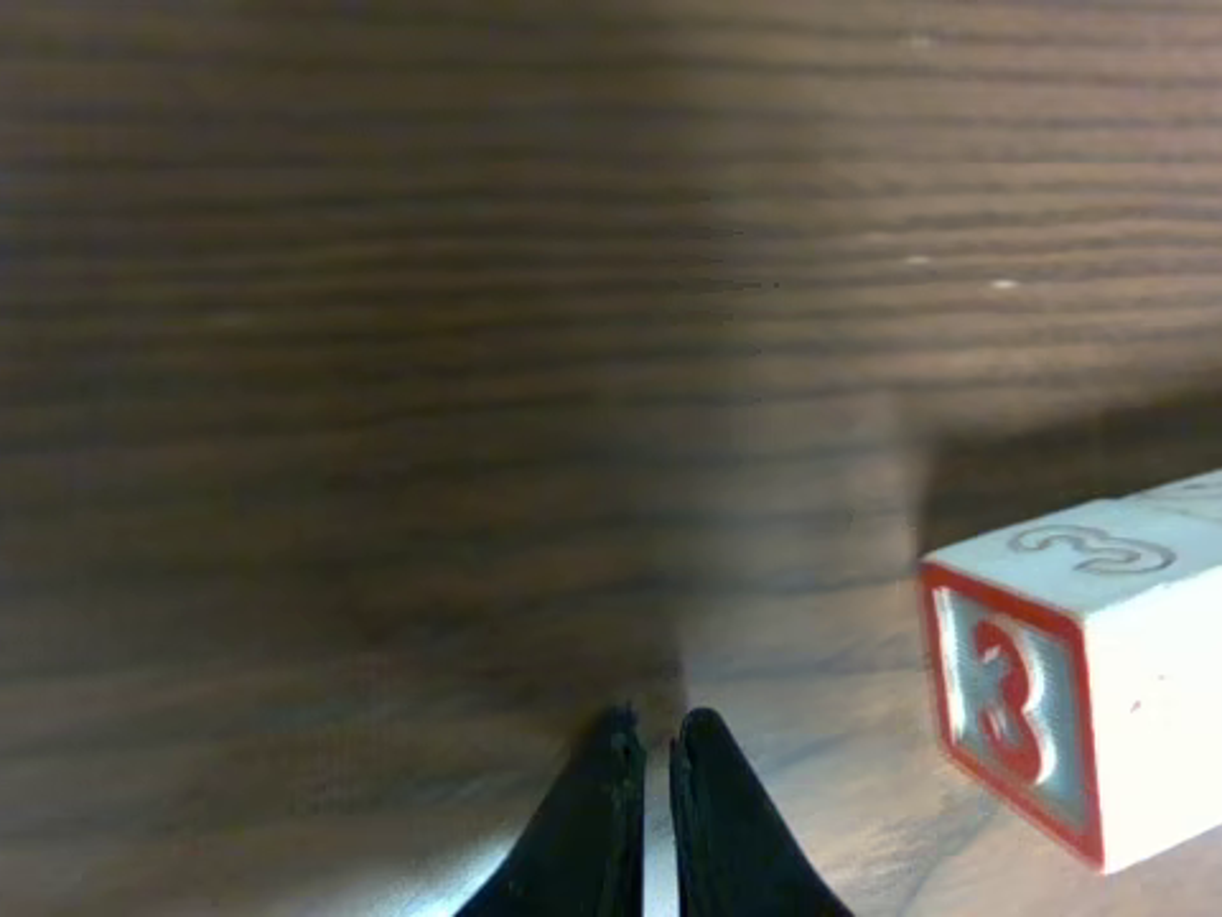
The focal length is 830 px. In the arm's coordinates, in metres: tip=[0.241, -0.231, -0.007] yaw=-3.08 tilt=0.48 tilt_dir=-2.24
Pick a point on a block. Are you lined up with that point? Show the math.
Block: pixel (1118, 612)
Spot straight below the gripper: (639, 735)
Offset right in the image: about 0.040 m
Offset up in the image: about 0.021 m
Image right, in the arm's axes = (cos(yaw), sin(yaw)) = (cos(-3.08), sin(-3.08)) = (-0.998, -0.062)
Image up, in the arm's axes = (-sin(yaw), cos(yaw)) = (0.062, -0.998)
Move = offset right * image right + offset up * image up = 0.040 * (-0.998, -0.062) + 0.021 * (0.062, -0.998) = (-0.039, -0.023) m
Target = tip + move = (0.241, -0.231) + (-0.039, -0.023) = (0.202, -0.254) m
Distance to move = sqrt((-0.039)^2 + (-0.023)^2) = 0.045 m
Lined up (within 0.02 m)? 0.045 >= 0.02, so no
